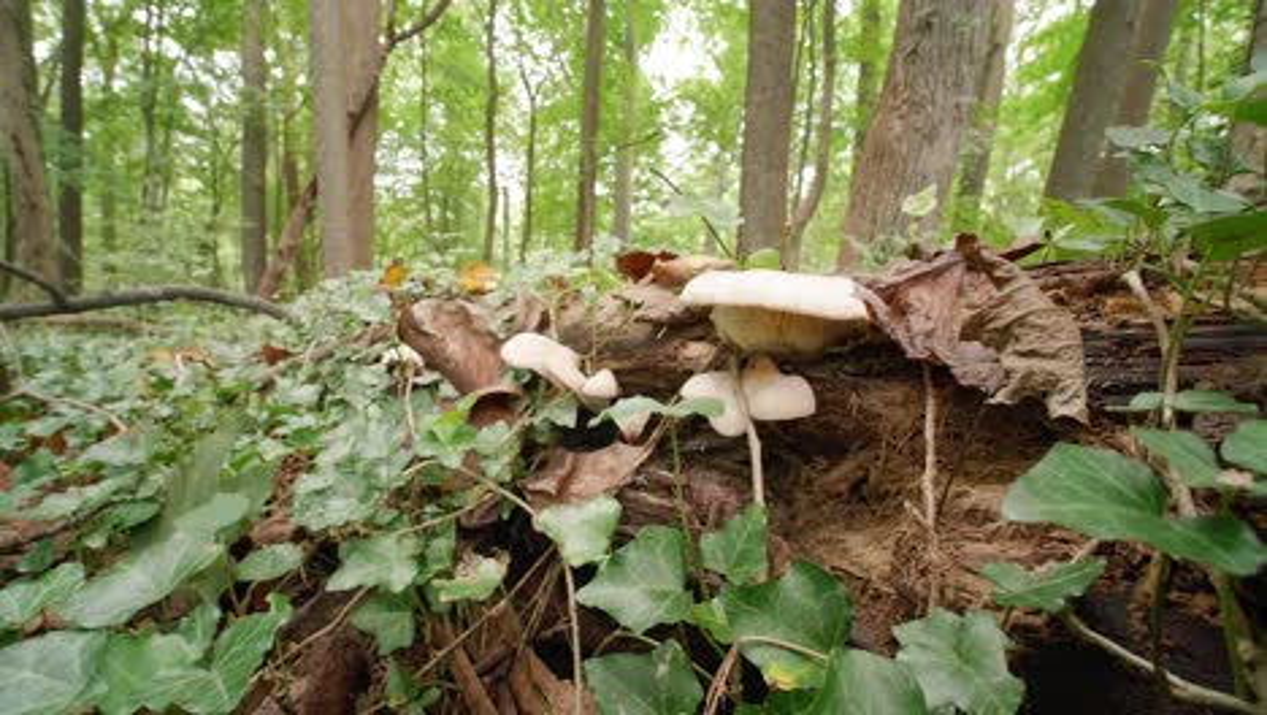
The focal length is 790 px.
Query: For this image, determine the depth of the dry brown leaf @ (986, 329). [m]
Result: 0.354
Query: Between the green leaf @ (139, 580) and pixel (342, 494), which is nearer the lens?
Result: green leaf @ (139, 580)
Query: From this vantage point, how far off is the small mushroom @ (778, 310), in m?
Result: 0.334
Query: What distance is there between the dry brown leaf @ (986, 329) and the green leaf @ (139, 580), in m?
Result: 0.373
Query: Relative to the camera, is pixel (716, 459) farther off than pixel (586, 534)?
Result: Yes
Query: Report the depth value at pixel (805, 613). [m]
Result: 0.283
